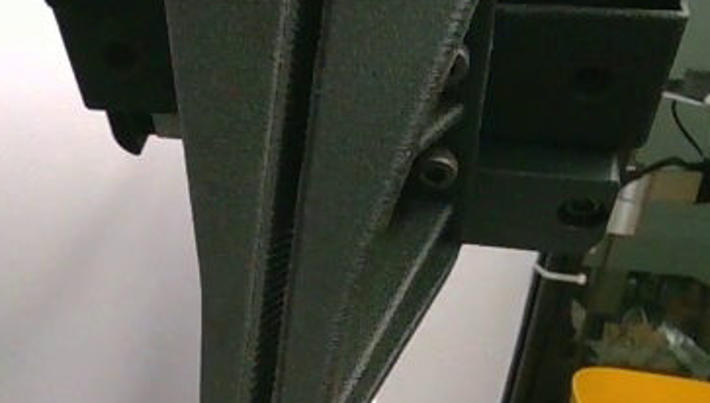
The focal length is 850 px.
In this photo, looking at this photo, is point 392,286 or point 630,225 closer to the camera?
point 392,286

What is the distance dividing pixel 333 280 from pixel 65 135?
65.1 centimetres

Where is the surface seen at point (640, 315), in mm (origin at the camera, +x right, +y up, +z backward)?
(954, -398, -3041)

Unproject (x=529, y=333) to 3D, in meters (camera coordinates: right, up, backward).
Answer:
(0.159, -0.125, -0.819)

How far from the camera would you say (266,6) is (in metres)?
0.11

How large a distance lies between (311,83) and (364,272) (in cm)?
2.7

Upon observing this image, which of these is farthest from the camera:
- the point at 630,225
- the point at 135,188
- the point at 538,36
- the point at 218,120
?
the point at 630,225

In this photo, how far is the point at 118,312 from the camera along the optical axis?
749mm

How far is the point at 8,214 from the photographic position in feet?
2.34

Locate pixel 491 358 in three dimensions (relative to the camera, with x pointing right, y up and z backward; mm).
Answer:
(129, -152, -834)

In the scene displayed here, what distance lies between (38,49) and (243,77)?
0.64 m

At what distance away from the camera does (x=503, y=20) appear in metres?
0.14

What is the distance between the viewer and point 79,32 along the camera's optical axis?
148 millimetres

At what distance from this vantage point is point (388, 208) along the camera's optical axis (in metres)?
0.11

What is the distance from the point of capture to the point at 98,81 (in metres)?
0.16

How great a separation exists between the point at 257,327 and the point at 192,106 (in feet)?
0.10

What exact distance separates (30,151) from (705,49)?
2.42 meters

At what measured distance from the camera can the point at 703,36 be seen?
8.898 ft

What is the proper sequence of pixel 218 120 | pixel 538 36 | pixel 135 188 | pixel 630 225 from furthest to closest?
pixel 630 225, pixel 135 188, pixel 538 36, pixel 218 120

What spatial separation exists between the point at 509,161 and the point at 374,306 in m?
0.04

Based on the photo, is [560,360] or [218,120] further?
[560,360]

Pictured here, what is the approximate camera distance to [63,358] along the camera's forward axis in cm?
74.8

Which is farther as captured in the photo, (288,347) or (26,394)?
(26,394)
